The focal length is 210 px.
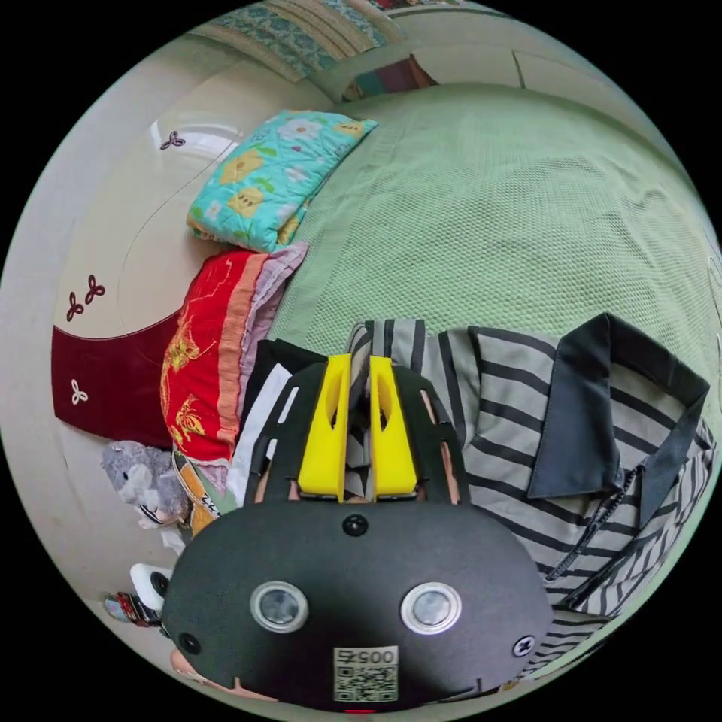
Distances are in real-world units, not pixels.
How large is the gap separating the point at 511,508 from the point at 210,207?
2.370 ft

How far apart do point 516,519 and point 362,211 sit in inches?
18.93

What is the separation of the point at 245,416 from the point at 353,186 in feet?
1.631

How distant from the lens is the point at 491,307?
0.195m

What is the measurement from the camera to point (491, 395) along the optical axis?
0.163 meters

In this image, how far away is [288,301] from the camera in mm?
373

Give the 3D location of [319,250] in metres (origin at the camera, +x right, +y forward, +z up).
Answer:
(-0.081, 0.355, 0.214)

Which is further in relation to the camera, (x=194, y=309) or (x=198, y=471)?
(x=198, y=471)

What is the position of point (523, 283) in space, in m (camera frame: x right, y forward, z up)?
(0.174, 0.179, 0.087)

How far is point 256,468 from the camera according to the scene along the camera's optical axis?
62 millimetres

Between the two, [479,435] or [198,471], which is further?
[198,471]

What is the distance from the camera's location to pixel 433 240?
0.243m

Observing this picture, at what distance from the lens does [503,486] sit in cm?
14.7

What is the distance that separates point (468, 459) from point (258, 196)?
57.0cm

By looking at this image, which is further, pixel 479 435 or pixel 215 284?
pixel 215 284

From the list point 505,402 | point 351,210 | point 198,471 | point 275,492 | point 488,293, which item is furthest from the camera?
point 198,471

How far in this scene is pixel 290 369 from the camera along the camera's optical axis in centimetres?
31.2

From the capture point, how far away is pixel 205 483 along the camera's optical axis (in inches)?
17.89

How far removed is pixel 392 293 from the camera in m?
0.264

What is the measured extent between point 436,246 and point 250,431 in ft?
1.267

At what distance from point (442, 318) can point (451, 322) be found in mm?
12

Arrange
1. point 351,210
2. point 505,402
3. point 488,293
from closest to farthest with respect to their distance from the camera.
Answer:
point 505,402, point 488,293, point 351,210

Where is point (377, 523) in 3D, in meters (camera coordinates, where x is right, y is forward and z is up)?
(0.004, 0.045, -0.041)
